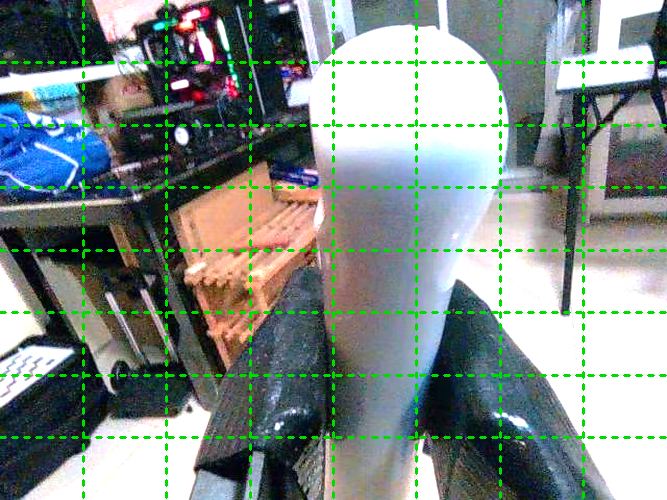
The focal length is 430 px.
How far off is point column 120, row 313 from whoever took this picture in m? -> 1.25
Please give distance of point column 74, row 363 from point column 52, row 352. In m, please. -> 0.11
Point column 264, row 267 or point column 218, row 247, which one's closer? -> point column 264, row 267
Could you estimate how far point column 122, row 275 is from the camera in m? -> 1.18
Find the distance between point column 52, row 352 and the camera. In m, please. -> 1.26
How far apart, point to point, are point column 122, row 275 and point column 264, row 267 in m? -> 0.47
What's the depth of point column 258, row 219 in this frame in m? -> 1.27
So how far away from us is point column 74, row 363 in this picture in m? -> 1.21
